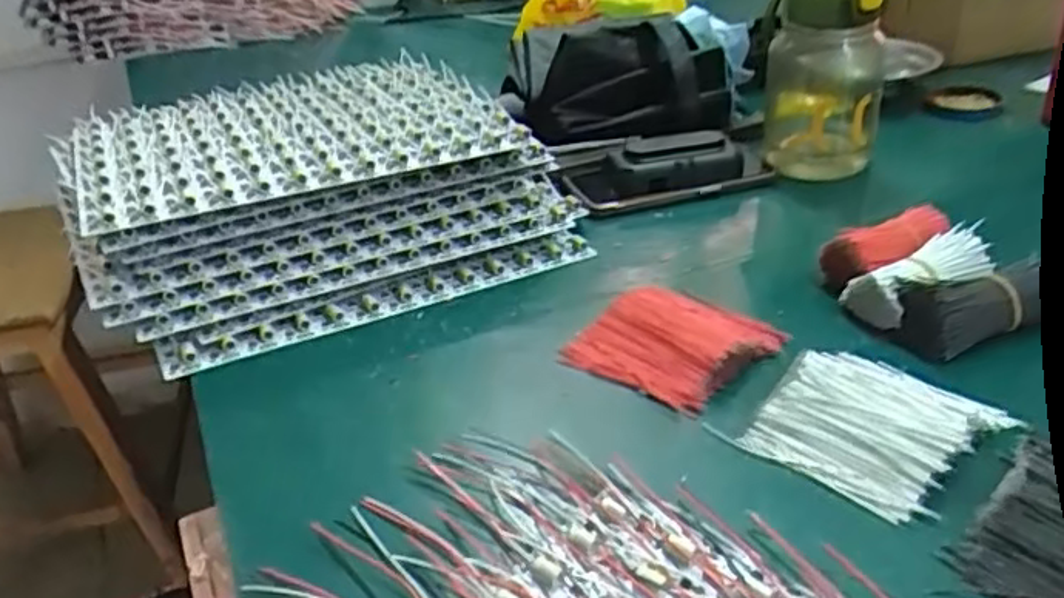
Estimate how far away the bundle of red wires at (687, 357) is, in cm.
49.3
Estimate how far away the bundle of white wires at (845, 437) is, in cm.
42.0
